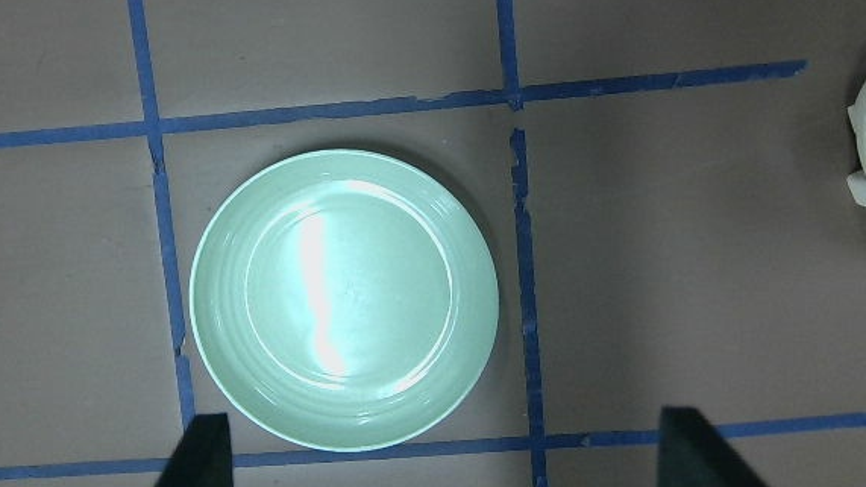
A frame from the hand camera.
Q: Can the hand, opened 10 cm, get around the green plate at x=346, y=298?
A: No
